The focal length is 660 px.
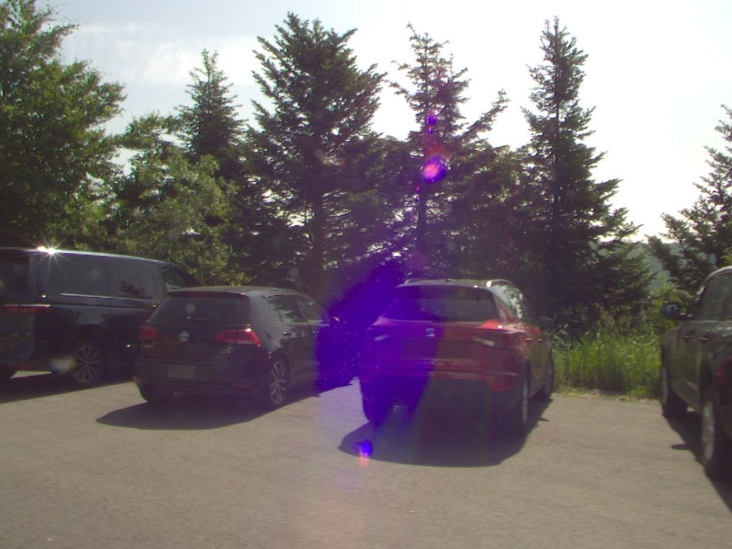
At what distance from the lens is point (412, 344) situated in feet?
21.1

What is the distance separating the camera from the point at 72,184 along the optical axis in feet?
60.7

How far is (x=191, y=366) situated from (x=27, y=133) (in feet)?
54.9

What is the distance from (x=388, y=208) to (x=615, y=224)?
6413 mm

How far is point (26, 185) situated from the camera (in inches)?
746

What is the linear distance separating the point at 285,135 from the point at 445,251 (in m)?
5.18

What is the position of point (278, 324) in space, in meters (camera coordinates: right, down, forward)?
(-1.07, 0.59, 8.13)

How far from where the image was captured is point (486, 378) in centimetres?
612

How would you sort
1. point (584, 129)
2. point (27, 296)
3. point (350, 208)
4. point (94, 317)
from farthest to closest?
1. point (584, 129)
2. point (350, 208)
3. point (94, 317)
4. point (27, 296)

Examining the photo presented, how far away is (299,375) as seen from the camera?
8448mm

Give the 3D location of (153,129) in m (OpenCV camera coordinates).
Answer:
(-6.76, -4.48, 21.28)

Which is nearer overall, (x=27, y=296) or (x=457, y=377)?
(x=457, y=377)

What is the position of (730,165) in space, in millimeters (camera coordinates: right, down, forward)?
(9758, -2809, 17146)

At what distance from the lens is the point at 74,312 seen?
927 centimetres

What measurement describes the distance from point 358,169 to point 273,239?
271cm

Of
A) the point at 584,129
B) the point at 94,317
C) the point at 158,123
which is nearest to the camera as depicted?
the point at 94,317

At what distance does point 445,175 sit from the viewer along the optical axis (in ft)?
58.1

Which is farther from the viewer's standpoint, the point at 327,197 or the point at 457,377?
the point at 327,197

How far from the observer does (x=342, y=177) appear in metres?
15.8

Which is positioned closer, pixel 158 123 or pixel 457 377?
pixel 457 377

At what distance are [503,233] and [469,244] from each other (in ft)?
3.07

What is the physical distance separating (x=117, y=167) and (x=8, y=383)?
14703mm

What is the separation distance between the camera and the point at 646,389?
382 inches
